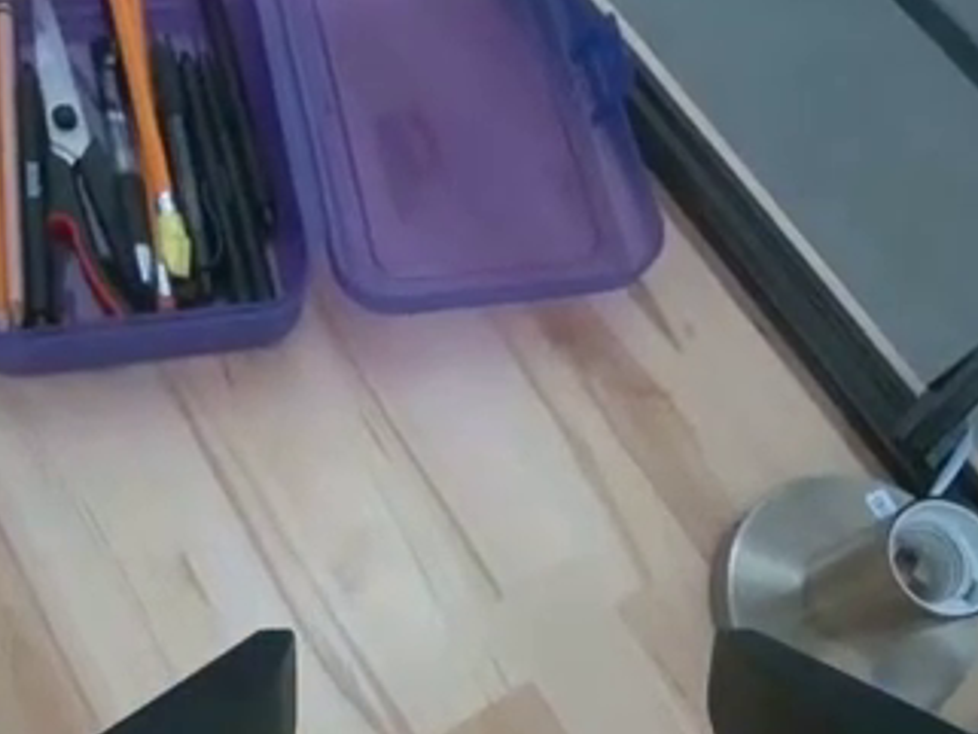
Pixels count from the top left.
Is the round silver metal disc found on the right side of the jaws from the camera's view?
yes

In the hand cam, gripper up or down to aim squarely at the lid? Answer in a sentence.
Judging by the wrist camera, the tool tip reaches alignment with the lid by moving up.

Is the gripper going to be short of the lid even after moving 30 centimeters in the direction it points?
yes

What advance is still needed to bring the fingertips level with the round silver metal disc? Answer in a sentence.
The forward offset of the round silver metal disc from the gripper's fingertips along the tool axis is 21.9 centimeters.

